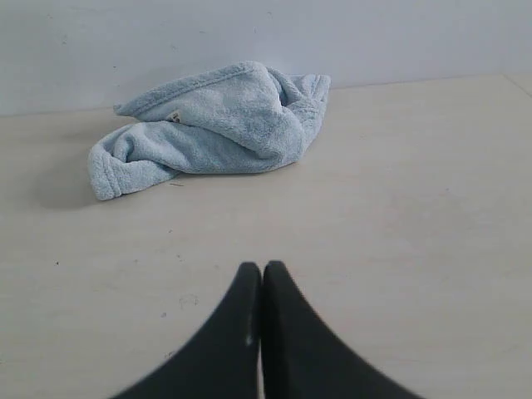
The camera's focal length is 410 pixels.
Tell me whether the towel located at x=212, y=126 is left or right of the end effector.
left
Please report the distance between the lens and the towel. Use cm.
47.6
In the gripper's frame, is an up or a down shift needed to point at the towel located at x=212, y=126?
down
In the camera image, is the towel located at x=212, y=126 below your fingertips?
no
